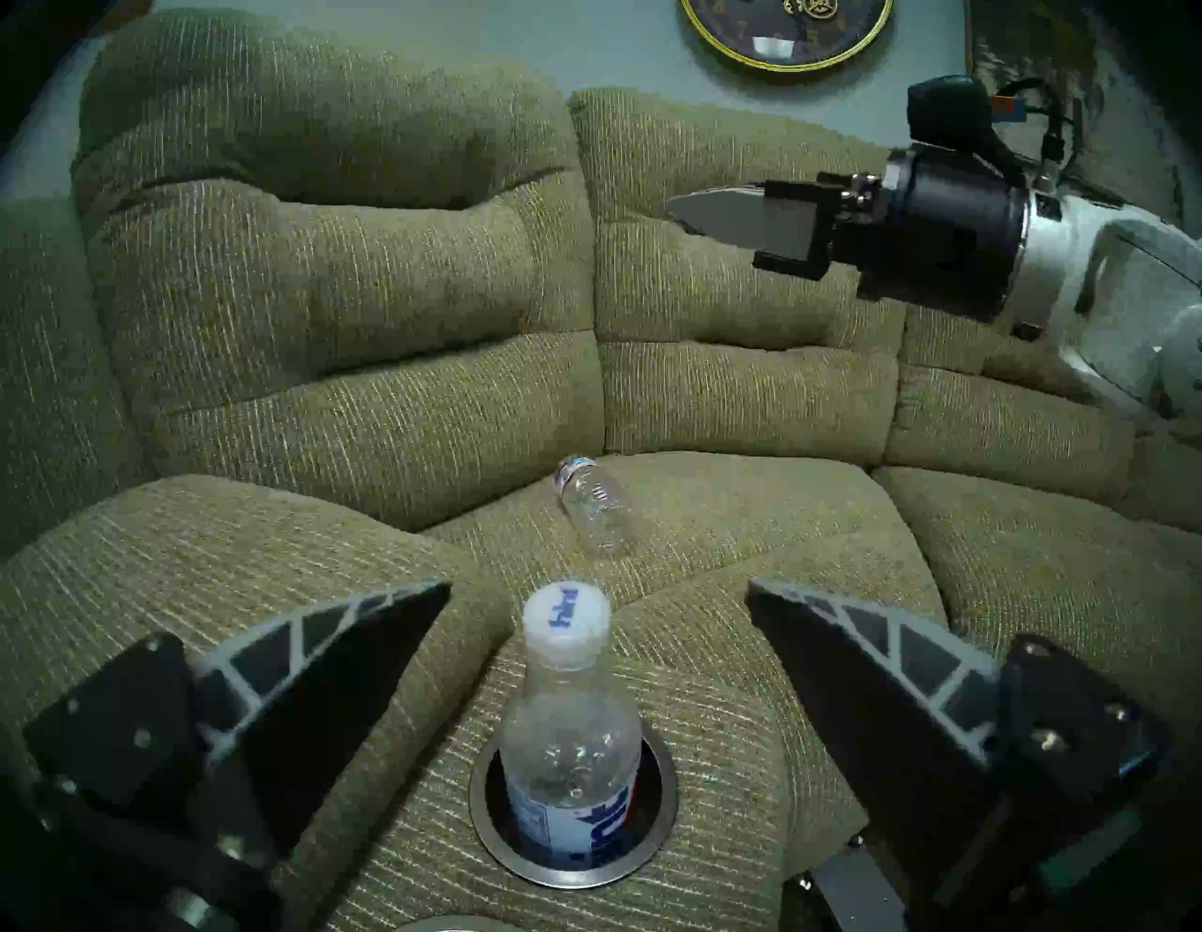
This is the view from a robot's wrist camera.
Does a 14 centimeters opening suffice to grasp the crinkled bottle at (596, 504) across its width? Yes
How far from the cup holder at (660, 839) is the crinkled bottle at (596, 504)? Measured point to point, the crinkled bottle at (596, 504) and the cup holder at (660, 839) are 38.4 centimeters apart.
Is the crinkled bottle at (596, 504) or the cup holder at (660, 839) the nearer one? From the camera's viewpoint, the closer of the crinkled bottle at (596, 504) and the cup holder at (660, 839) is the cup holder.
